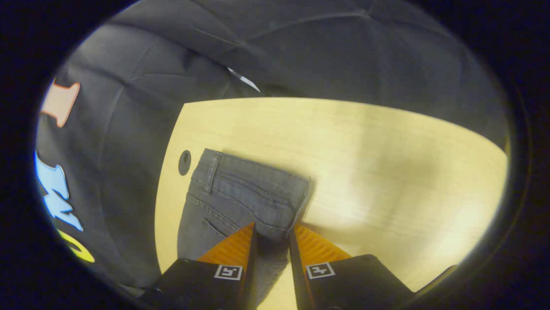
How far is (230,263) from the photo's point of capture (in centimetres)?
7.2

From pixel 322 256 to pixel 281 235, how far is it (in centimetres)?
4.9

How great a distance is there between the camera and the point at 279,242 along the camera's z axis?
0.387 feet

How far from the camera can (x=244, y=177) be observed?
0.160 m

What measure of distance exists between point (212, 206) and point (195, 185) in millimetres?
47

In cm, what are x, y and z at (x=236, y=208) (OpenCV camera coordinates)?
(-4.1, 6.3, 15.5)

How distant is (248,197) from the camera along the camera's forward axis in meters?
0.149

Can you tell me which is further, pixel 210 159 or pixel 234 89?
pixel 234 89

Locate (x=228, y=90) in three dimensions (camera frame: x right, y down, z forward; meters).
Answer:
(-0.200, -0.312, 0.609)

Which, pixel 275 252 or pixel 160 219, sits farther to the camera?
pixel 160 219

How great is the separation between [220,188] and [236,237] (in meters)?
0.081

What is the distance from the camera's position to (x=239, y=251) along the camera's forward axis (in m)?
0.086

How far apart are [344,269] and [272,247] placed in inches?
3.05

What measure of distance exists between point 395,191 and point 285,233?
0.322 feet

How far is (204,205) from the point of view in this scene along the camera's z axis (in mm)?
179

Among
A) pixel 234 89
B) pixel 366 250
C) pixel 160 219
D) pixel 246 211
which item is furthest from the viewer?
pixel 234 89

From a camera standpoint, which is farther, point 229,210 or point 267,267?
point 229,210

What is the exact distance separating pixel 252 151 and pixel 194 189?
10.5cm

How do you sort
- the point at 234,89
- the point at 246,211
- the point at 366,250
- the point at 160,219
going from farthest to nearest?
the point at 234,89 → the point at 160,219 → the point at 246,211 → the point at 366,250

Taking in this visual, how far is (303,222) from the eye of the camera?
0.422ft

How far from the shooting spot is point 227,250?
8.6cm

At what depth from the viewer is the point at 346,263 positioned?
6.0cm

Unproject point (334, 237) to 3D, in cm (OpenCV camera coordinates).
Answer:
(5.0, 7.9, 11.0)
